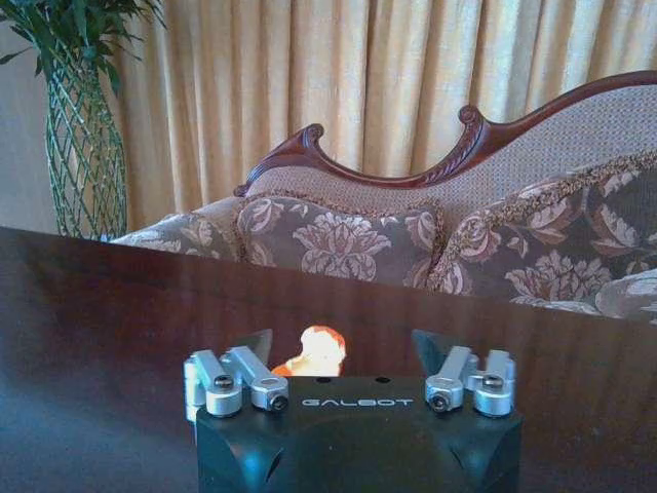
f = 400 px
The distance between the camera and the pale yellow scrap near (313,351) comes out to 0.22 meters.
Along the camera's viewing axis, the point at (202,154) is 2.23 meters out.
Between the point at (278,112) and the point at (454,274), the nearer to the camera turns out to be the point at (454,274).
